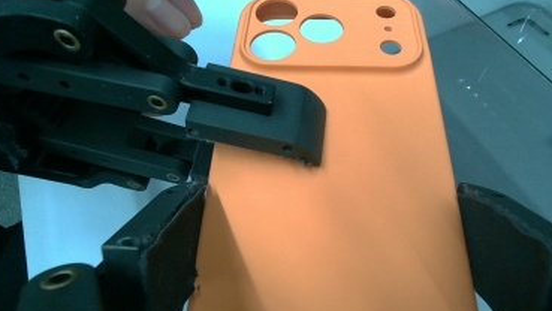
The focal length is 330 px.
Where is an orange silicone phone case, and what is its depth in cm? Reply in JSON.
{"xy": [332, 260], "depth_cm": 7.5}
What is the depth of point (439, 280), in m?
0.072
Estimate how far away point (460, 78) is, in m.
0.226
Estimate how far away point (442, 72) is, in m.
0.229
